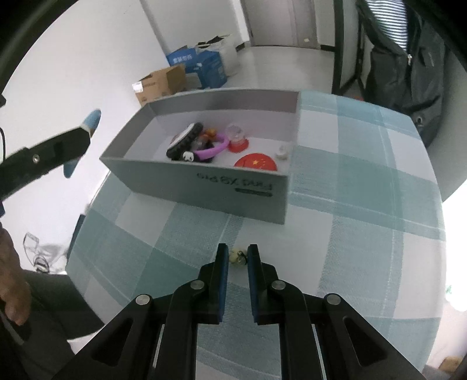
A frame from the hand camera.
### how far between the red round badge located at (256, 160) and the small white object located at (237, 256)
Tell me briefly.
Just about 8.9 cm.

